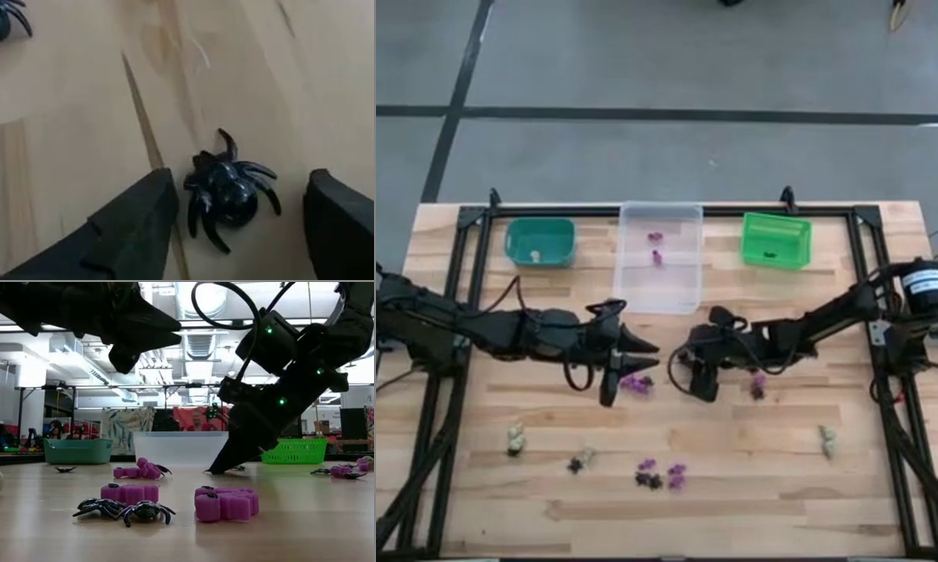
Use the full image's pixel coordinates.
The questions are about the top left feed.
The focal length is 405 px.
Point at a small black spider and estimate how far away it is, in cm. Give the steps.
Pixel: (230, 192)
Edges: (192, 237), (256, 163)
Span in the image = sqrt((256 - 192)**2 + (237 - 163)**2) = 98 px
Actual span ~ 2.7 cm
Depth = focal length * actual span / span in the image = 405 * 2.7 / 98 = 11.2 cm
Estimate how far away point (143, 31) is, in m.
0.133
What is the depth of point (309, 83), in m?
0.124
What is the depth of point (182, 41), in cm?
13.1
